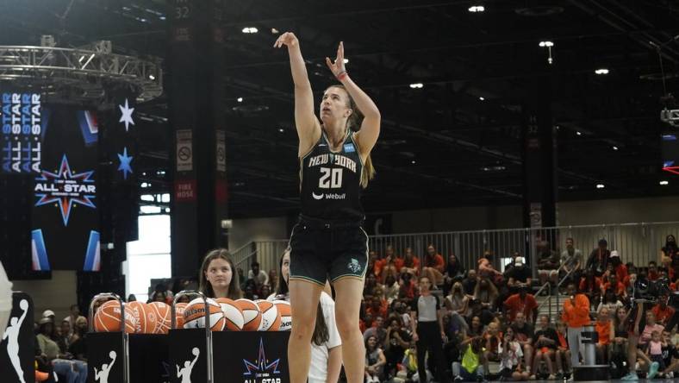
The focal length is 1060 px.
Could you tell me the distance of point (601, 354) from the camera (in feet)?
66.3

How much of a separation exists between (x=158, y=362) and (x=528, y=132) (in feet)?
82.7

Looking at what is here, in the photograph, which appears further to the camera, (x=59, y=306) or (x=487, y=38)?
(x=59, y=306)

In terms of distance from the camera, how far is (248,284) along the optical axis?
79.5 feet

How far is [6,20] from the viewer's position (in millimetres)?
25891

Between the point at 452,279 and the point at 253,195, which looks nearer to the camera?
the point at 452,279

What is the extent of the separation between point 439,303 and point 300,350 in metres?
16.1

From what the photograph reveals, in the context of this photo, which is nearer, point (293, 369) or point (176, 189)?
point (293, 369)

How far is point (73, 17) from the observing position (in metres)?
25.8

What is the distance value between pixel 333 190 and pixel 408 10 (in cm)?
2092

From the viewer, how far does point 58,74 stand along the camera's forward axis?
22719mm

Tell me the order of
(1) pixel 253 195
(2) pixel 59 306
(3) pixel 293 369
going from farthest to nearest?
(1) pixel 253 195
(2) pixel 59 306
(3) pixel 293 369

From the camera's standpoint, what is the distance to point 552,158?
31.1m

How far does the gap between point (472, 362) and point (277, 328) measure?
43.9ft

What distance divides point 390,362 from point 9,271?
8.69 meters

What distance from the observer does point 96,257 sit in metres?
24.2

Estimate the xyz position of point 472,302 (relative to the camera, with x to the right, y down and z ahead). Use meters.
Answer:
(2.81, 2.34, 22.38)

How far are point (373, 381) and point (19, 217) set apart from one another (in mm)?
9110

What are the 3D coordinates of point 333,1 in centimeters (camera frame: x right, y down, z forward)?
(-15, -432, 2408)

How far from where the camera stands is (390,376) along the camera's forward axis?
2070 centimetres

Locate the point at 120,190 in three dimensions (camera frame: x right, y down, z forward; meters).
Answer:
(-5.04, -0.03, 24.33)

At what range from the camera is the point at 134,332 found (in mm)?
7637

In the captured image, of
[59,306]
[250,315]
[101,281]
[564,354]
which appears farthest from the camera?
[59,306]
